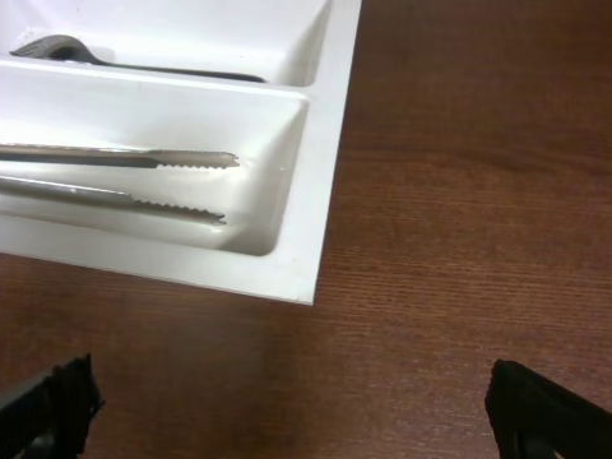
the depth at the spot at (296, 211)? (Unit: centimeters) 17 cm.
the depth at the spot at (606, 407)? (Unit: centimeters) 18 cm.
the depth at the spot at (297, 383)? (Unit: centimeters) 18 cm.
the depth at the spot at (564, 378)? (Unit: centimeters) 19 cm.
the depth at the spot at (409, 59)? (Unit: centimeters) 30 cm.
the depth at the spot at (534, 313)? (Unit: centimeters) 20 cm.
